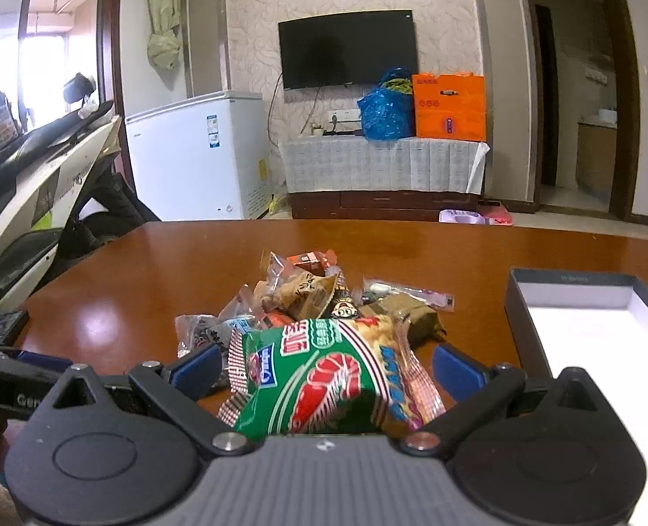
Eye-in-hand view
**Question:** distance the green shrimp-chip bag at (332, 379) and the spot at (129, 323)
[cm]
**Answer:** Best guess: 30.5 centimeters.

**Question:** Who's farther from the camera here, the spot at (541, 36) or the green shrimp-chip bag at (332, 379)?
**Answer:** The spot at (541, 36), I'd say.

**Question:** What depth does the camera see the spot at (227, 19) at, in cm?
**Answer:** Close to 202.9 centimeters.

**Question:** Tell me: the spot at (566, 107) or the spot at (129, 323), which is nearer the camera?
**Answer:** The nearer one is the spot at (129, 323).

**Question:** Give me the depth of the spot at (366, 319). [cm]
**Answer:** About 19.8 centimeters from the camera.

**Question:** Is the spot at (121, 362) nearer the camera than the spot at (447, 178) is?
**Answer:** Yes.

